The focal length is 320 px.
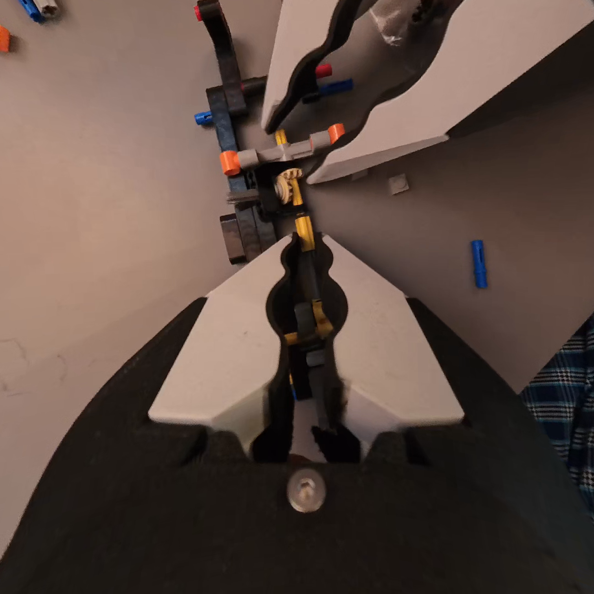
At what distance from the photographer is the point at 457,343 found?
8.0 cm

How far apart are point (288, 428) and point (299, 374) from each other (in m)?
0.032

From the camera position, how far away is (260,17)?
0.137 meters

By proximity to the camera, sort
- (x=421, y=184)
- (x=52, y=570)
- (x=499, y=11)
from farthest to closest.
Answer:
1. (x=421, y=184)
2. (x=499, y=11)
3. (x=52, y=570)

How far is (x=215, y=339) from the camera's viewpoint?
83mm

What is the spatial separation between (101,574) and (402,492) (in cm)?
4.3

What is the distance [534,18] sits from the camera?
6.9 cm

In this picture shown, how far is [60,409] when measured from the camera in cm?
16.1

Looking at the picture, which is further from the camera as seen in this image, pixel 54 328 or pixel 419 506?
pixel 54 328

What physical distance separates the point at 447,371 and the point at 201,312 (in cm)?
6.5

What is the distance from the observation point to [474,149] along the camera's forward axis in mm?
151

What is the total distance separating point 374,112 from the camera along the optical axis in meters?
0.101

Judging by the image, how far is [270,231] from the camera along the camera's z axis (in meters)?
0.145

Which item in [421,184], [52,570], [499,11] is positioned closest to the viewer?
[52,570]

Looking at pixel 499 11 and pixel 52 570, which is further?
pixel 499 11

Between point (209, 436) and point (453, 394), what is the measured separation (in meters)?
0.051

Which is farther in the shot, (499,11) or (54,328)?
(54,328)

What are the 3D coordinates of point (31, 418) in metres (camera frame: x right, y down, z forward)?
(-0.125, 0.056, 0.161)

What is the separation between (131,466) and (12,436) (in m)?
0.151

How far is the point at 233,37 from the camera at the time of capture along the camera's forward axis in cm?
13.8

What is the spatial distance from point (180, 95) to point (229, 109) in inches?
1.05

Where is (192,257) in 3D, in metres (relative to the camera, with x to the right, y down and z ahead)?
(-0.050, -0.020, 0.153)

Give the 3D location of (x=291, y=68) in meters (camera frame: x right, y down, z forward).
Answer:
(-0.002, -0.081, 0.104)
